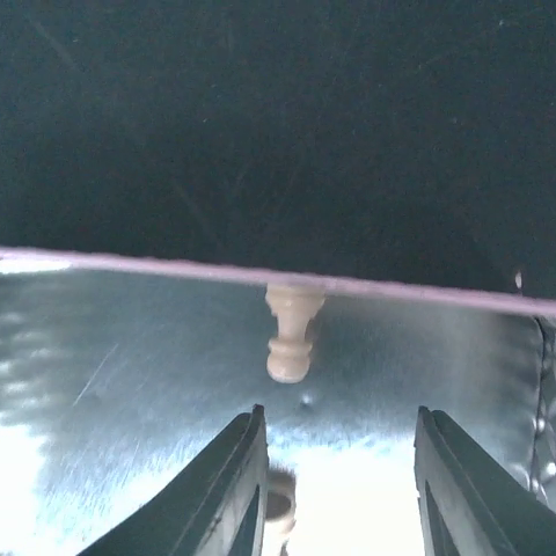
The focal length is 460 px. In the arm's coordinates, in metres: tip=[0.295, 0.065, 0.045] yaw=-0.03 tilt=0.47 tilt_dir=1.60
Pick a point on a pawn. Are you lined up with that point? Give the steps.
Pawn: pixel (294, 306)
Spot straight below the gripper: (343, 396)
Error right in the image ≈ -0.012 m
Error up in the image ≈ 0.027 m
Image right, in the arm's axes = (cos(yaw), sin(yaw)) = (cos(-0.03), sin(-0.03)) = (1.000, -0.030)
Image up, in the arm's axes = (-sin(yaw), cos(yaw)) = (0.030, 1.000)
Move = error right × image right + error up × image up = -0.012 × (1.000, -0.030) + 0.027 × (0.030, 1.000) = (-0.011, 0.027) m
New position = tip + move = (0.295, 0.065) + (-0.011, 0.027) = (0.284, 0.092) m
Length of the move = √((-0.011)² + 0.027²) = 0.029 m
Lined up (within 0.02 m)? 0.029 ≥ 0.02, so no
